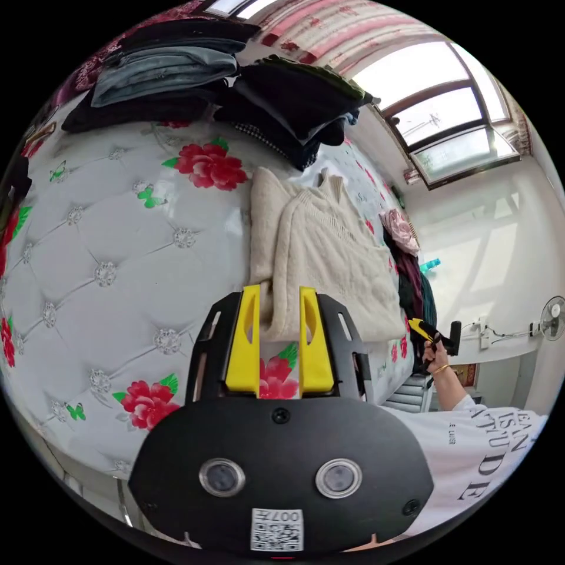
From where the picture was taken, the point at x=359, y=178 is about 32.2 inches away.
From where the picture was taken, the point at x=351, y=169 is about 30.7 inches away.
From where the picture was taken, the point at x=168, y=302 is about 7.6 inches away.
From where the picture was taken, the point at x=246, y=277 is about 10.7 inches away.
From where the picture was taken, the point at x=311, y=141 is about 13.3 inches away.
